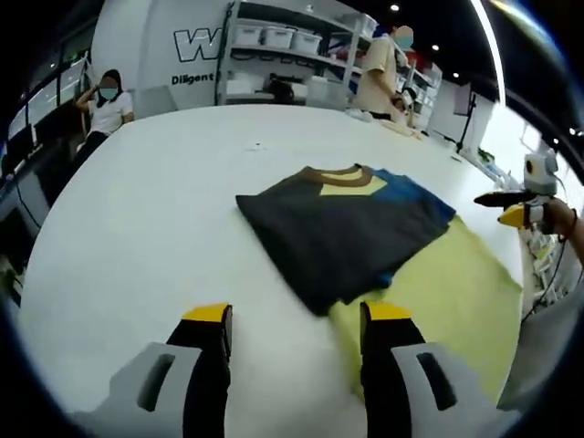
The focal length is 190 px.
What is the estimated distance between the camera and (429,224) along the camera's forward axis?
9.57 inches

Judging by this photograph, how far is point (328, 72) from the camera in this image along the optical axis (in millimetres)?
2365

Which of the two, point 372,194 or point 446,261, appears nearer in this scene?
point 446,261

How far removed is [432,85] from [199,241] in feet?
17.099

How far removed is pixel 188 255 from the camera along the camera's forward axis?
0.155 meters

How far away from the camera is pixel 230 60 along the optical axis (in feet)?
5.534

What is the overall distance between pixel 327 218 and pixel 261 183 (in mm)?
107

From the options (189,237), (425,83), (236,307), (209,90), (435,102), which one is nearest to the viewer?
(236,307)

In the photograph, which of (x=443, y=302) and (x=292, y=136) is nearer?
(x=443, y=302)

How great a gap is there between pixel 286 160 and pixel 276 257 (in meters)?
0.216

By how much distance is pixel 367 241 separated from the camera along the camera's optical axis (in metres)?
0.195

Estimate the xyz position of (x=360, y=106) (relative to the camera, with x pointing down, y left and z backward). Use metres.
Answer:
(-0.865, -0.492, -1.252)

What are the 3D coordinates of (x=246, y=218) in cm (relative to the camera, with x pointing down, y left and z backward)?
(0.0, 5.1, -19.4)

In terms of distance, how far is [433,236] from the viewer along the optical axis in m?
0.225

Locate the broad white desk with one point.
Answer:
(137, 210)

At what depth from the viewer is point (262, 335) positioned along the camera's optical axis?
0.383 ft

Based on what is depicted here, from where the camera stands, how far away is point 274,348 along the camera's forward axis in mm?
111

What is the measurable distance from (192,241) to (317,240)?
12.1cm
